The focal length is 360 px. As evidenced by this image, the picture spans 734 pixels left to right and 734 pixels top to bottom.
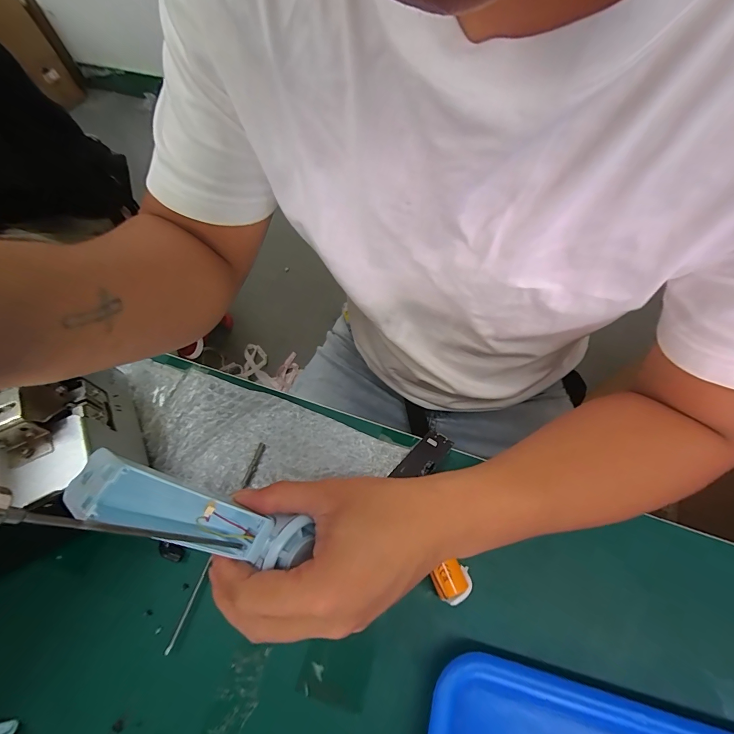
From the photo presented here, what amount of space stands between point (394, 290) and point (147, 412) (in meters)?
0.248

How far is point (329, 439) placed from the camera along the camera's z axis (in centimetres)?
30.6

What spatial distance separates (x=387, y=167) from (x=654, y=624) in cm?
36.2

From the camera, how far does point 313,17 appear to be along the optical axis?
0.183 m

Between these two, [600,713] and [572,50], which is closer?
[572,50]

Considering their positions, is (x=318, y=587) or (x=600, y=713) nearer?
(x=318, y=587)

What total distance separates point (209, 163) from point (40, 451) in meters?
0.213

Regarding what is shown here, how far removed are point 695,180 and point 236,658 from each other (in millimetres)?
376

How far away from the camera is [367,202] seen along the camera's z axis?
0.262 metres

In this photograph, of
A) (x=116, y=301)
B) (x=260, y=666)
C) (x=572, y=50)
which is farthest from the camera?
(x=260, y=666)

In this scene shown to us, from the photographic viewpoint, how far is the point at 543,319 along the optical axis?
0.272 m

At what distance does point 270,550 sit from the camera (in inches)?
8.03

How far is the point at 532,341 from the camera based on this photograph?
0.313 metres

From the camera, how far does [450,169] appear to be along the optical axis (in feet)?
0.655

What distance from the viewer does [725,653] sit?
23.7cm

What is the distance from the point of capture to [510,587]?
263 millimetres

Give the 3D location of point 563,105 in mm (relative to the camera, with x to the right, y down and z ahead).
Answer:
(87, -116, 159)

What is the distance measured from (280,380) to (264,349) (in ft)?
0.403

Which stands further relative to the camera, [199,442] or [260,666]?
[199,442]

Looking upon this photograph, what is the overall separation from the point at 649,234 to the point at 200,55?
267mm

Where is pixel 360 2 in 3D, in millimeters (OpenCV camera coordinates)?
(-3, -174, 170)

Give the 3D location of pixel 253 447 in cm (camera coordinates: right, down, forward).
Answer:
(-9.7, 6.9, 30.5)

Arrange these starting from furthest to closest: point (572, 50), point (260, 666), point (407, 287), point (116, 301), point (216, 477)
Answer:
1. point (407, 287)
2. point (216, 477)
3. point (260, 666)
4. point (116, 301)
5. point (572, 50)
